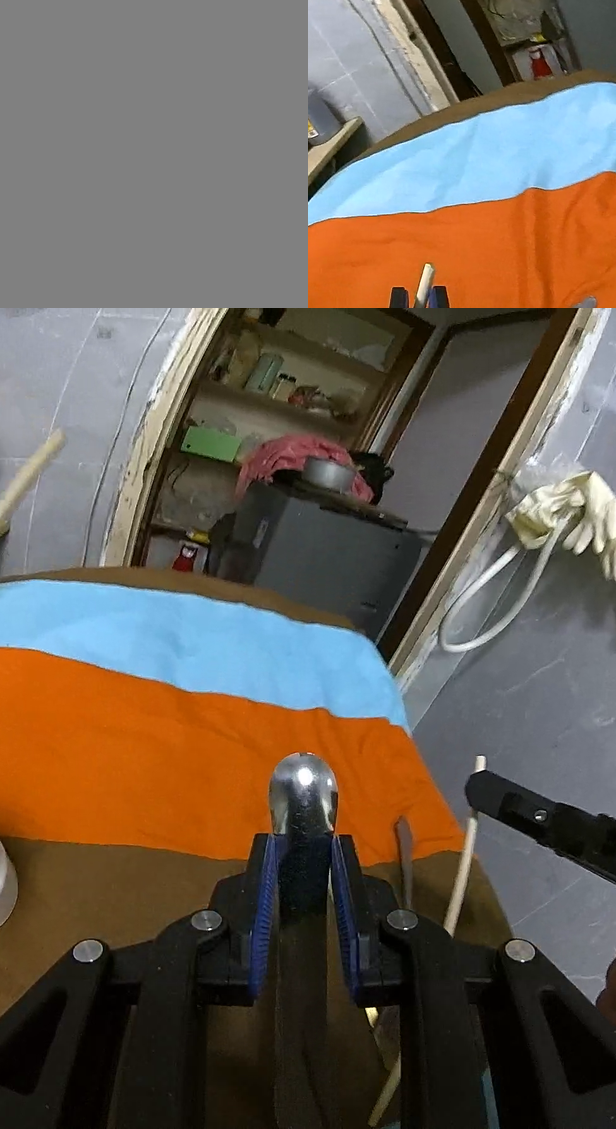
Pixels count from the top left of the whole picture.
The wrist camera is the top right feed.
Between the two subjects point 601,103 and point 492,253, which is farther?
point 601,103

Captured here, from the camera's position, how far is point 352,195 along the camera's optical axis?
413mm

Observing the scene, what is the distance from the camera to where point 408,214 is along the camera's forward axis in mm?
345

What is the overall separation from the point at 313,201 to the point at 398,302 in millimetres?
441

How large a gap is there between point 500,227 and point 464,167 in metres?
0.108

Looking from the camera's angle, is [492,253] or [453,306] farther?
[492,253]

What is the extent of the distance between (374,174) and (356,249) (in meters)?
0.133

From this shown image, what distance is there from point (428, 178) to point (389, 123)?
507 mm

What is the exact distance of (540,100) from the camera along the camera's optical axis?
39.5cm

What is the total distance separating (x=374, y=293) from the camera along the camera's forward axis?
0.263 metres

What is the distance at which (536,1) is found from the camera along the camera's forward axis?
1.719m

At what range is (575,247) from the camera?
0.734 feet

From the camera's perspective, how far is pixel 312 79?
0.809m

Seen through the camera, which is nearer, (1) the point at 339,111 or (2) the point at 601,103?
(2) the point at 601,103

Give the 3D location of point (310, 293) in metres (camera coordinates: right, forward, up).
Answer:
(-0.164, 0.296, -0.148)

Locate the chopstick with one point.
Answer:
[424, 297]

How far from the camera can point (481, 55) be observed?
1925mm

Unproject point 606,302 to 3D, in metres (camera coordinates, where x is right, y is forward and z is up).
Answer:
(0.097, 0.176, -0.090)
